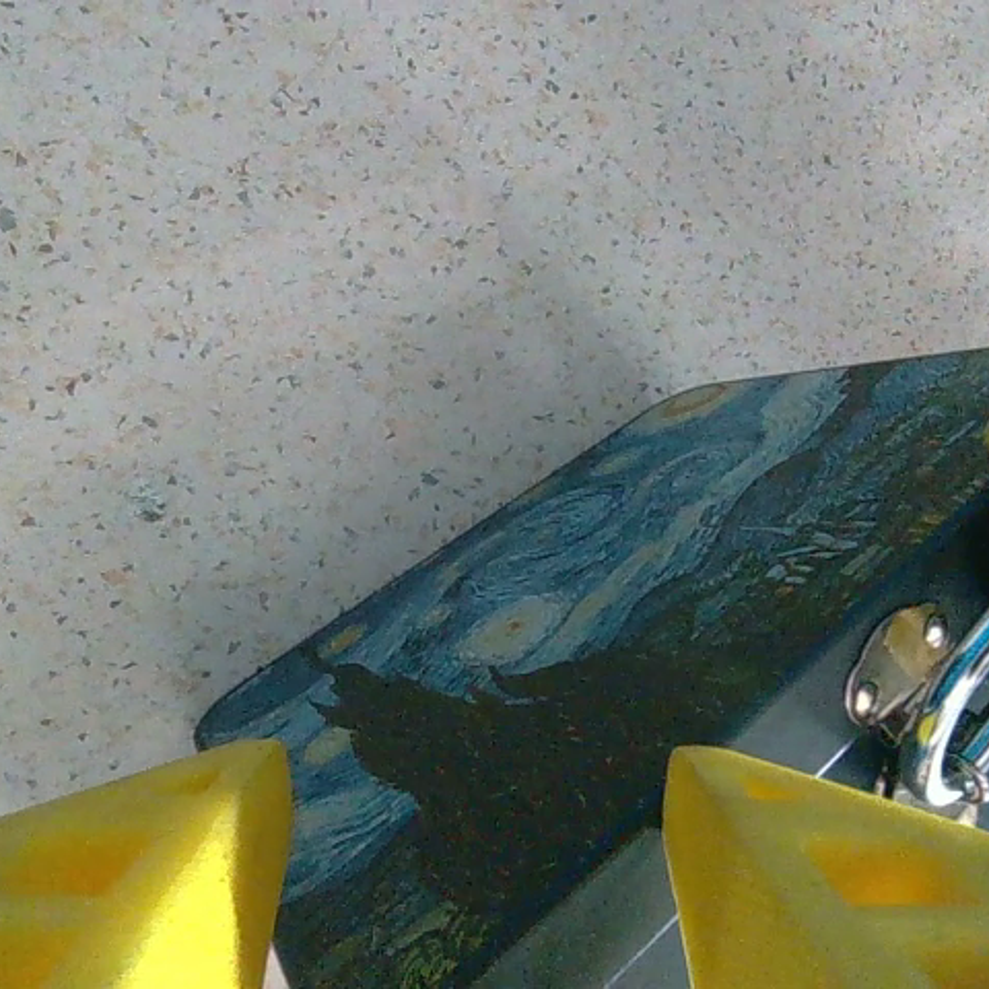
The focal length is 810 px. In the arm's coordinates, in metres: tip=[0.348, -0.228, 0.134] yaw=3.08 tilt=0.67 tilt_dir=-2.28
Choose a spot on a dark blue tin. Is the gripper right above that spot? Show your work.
Dark blue tin: pixel (629, 621)
Going straight down, the gripper lands at: (279, 652)
Error right in the image ≈ 0.039 m
Error up in the image ≈ 0.014 m
Image right, in the arm's axes = (cos(yaw), sin(yaw)) = (cos(3.08), sin(3.08)) = (-0.998, 0.062)
Image up, in the arm's axes = (-sin(yaw), cos(yaw)) = (-0.062, -0.998)
Move = error right · image right + error up · image up = 0.039 · (-0.998, 0.062) + 0.014 · (-0.062, -0.998) = (-0.040, -0.012) m
New position = tip + move = (0.348, -0.228) + (-0.040, -0.012) = (0.308, -0.240) m
Distance to move = √((-0.040)² + (-0.012)²) = 0.042 m
Lined up (within 0.02 m)? 0.042 ≥ 0.02, so no
